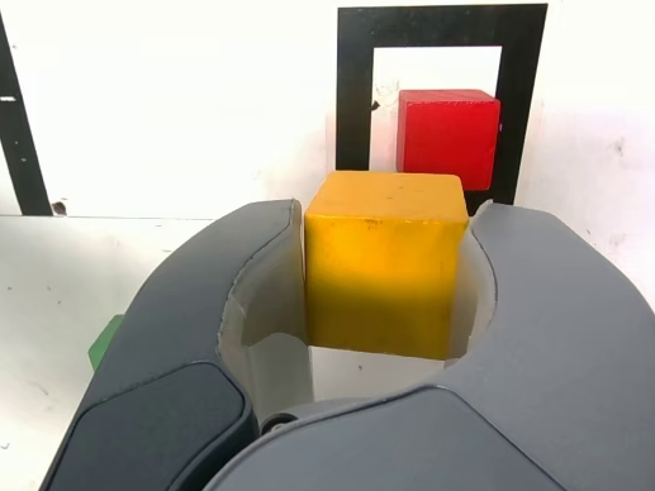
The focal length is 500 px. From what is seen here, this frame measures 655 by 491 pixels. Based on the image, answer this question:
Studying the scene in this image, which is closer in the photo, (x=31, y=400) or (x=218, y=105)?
(x=218, y=105)

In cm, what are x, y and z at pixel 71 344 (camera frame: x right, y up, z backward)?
(-17.5, -6.8, -32.6)

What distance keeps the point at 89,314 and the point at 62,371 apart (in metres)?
0.06

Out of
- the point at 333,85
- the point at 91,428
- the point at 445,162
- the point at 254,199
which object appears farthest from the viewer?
the point at 254,199

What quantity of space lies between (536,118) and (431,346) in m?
0.18

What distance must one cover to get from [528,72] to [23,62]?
0.26 m

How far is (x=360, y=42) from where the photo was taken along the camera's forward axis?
0.24 metres

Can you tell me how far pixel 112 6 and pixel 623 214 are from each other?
0.949ft

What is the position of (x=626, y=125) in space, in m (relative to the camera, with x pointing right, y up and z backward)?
(0.151, 0.061, -0.258)

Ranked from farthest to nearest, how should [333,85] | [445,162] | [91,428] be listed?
[333,85], [445,162], [91,428]

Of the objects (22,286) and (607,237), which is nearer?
(607,237)

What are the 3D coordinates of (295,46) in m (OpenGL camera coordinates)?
(-0.016, 0.099, -0.246)

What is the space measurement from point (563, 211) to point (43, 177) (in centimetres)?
29.4

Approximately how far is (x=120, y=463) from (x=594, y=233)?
283mm

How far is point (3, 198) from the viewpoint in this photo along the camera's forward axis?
28.3 cm

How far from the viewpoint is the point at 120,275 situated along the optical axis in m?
0.30

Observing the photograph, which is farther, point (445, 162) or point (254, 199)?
point (254, 199)

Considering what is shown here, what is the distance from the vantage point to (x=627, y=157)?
26.5 cm

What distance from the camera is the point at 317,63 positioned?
0.25 m

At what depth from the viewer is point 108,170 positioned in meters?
0.27

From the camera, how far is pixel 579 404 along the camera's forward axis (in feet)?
0.20

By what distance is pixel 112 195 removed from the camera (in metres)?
0.28

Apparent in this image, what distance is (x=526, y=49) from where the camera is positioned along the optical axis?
0.24 metres
